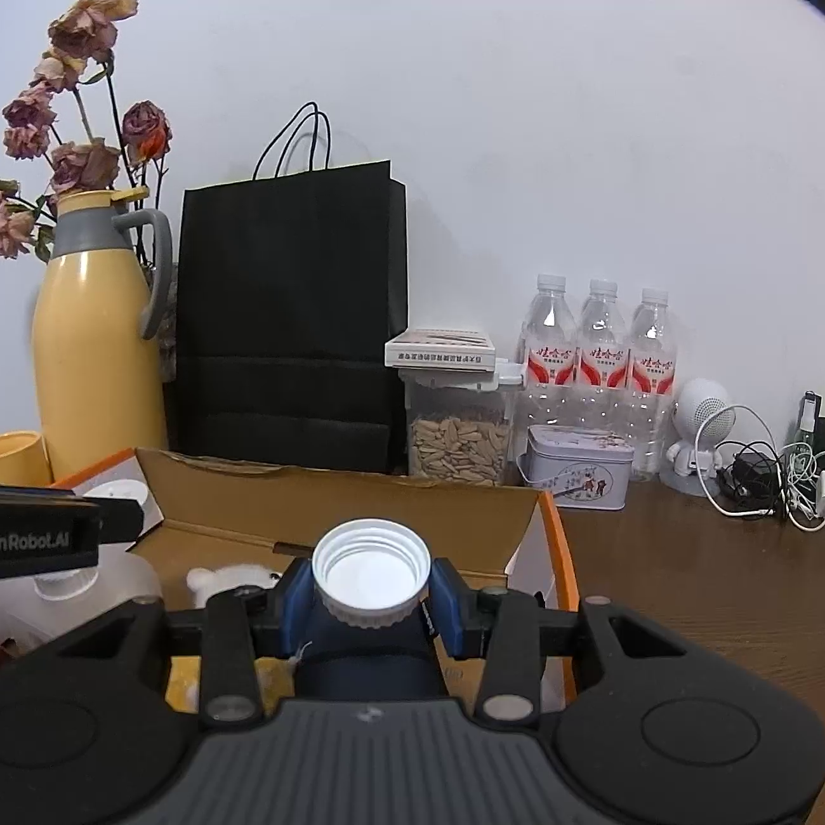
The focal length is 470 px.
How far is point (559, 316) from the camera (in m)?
0.47
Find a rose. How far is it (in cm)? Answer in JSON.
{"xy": [146, 130], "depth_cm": 35.3}
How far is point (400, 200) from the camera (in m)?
0.45
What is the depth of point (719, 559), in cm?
32.6
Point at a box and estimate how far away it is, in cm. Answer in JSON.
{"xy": [457, 414], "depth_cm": 44.5}
